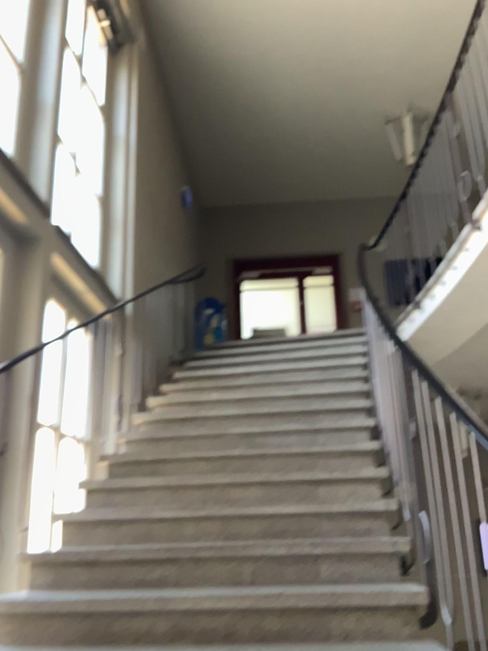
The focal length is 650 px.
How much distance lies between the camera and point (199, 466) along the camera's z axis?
3.58 metres

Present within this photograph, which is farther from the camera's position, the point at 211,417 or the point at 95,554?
the point at 211,417

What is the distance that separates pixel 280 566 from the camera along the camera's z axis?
2.74m

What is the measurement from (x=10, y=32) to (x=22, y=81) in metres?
0.28

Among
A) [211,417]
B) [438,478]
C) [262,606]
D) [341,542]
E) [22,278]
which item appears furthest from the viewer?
[211,417]

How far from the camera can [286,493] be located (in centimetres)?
321

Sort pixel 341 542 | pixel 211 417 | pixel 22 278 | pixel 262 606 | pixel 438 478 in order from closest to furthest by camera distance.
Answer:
pixel 438 478
pixel 262 606
pixel 341 542
pixel 22 278
pixel 211 417

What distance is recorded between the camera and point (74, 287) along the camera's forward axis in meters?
4.53

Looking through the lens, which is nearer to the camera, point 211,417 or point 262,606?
point 262,606

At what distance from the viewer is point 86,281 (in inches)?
180

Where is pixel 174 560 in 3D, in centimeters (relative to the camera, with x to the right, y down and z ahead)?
(-30, 101, 283)

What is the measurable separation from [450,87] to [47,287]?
2927 mm

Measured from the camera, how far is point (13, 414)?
11.4 feet

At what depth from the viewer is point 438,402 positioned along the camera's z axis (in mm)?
2062

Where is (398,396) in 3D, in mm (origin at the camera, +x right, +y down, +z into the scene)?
(654, 300, 2770)

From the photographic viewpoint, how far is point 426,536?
7.23 ft

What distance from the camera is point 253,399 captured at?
464cm

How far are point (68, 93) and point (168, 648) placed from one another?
141 inches

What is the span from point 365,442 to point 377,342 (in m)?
1.00

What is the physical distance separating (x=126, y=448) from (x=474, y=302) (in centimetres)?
260

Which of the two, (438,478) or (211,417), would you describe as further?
(211,417)

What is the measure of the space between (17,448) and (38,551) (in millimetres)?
657

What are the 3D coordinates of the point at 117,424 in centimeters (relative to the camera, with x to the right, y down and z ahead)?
(-83, 64, 428)
